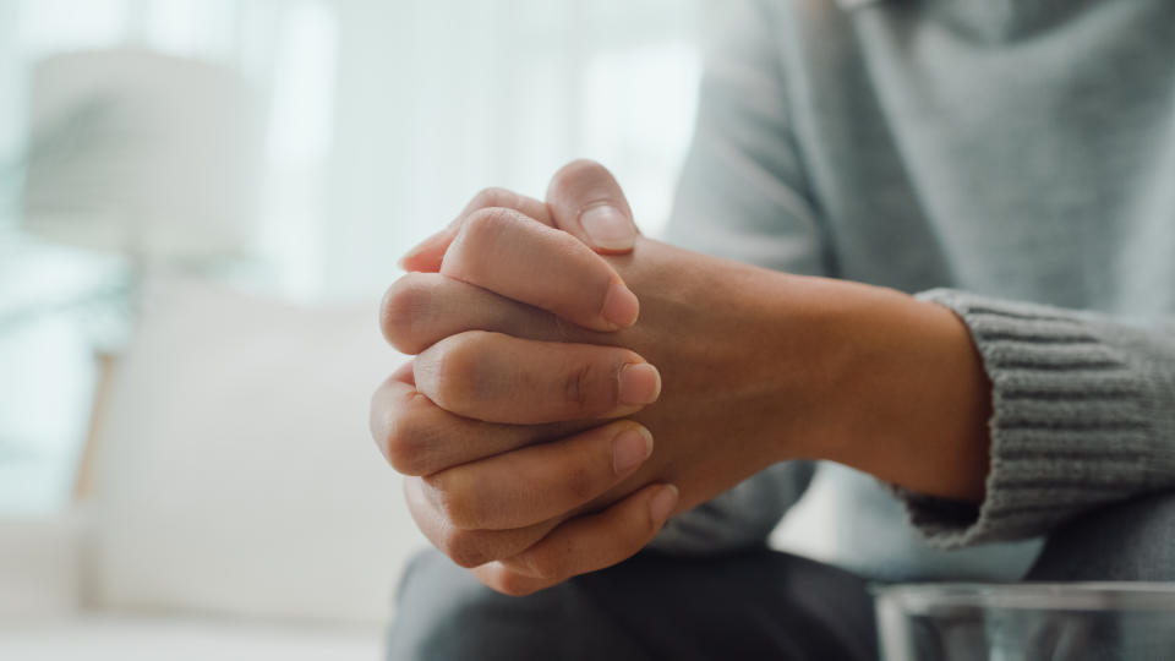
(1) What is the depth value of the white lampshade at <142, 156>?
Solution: 203.1 centimeters.
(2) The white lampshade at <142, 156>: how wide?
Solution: 36.0 centimeters.
